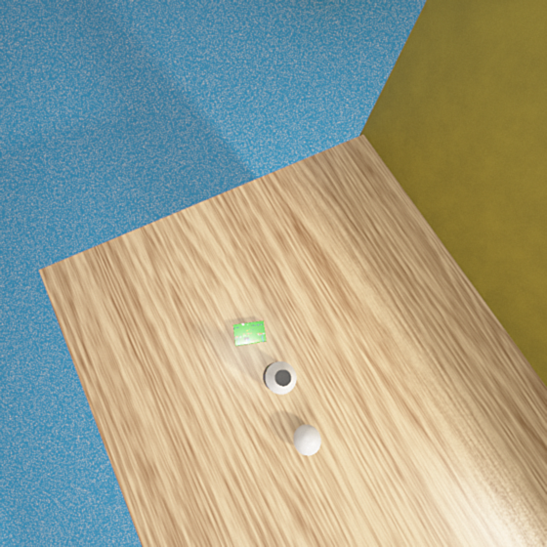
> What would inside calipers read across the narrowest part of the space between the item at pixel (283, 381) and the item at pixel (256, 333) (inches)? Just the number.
1.9
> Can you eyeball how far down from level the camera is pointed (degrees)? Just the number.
72
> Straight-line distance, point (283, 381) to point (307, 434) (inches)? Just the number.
5.6
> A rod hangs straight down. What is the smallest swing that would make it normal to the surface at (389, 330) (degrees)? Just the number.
0
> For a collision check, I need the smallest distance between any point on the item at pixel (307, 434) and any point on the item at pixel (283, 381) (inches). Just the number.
3.1
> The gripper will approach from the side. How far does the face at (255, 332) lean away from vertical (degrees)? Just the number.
90
